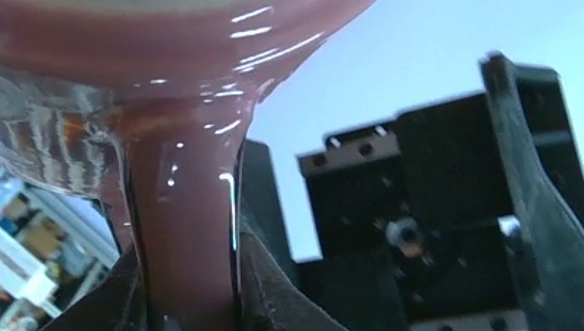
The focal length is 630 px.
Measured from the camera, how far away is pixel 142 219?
102 millimetres

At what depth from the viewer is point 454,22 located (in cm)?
94.4

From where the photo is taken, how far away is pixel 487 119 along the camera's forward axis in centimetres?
25.1

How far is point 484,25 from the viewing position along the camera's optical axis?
0.94 metres

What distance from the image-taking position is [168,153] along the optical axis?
0.307 feet

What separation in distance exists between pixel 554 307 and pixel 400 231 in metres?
0.06

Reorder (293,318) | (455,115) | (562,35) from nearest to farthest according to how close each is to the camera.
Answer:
(293,318) < (455,115) < (562,35)

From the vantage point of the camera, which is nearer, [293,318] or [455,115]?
[293,318]

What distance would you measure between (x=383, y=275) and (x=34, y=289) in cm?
91.8

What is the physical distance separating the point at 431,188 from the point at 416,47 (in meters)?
0.73

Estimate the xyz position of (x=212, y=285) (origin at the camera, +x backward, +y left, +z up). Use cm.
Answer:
(-11.0, 1.4, -2.1)

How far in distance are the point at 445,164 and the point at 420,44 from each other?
0.73 m

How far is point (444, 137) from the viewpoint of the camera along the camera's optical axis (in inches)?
10.00

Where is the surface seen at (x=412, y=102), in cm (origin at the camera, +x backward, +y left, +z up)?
(-98.0, -17.7, 9.5)

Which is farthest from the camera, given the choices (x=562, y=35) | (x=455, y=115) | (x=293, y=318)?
(x=562, y=35)

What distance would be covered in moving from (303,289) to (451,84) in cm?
76.2

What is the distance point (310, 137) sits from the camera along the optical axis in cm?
99.7

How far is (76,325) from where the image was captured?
85 mm

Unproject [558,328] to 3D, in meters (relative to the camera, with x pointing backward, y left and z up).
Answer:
(-0.233, -0.092, -0.057)

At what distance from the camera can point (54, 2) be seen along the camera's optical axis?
0.219ft

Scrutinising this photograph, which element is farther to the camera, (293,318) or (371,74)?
(371,74)

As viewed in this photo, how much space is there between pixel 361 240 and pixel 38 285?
2.964ft
